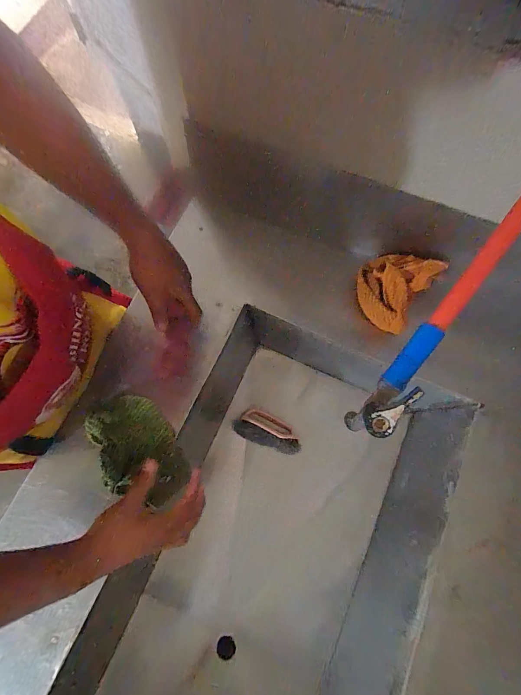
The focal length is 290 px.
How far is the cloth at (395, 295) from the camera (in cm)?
54.3
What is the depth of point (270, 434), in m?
0.635
